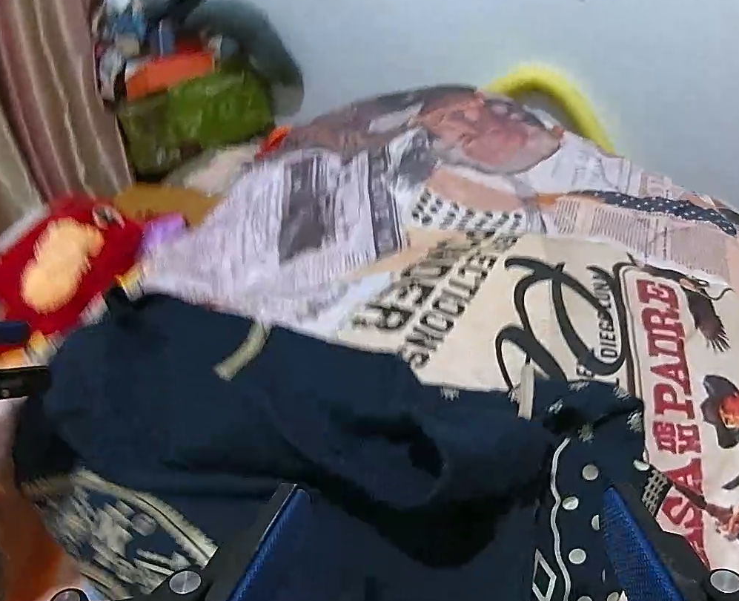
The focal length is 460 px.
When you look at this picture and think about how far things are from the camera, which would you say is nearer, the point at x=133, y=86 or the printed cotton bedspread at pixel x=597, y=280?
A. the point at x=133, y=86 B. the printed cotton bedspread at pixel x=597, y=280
B. the printed cotton bedspread at pixel x=597, y=280
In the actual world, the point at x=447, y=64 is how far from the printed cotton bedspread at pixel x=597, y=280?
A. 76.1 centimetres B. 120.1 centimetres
B. 120.1 centimetres
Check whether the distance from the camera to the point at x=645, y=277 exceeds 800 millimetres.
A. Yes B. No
B. No
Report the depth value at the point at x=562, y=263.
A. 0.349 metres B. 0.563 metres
A. 0.349 metres
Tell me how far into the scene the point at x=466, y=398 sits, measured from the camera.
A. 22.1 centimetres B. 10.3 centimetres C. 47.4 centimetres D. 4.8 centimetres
A. 22.1 centimetres
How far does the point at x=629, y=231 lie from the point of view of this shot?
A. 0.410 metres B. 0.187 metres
A. 0.410 metres
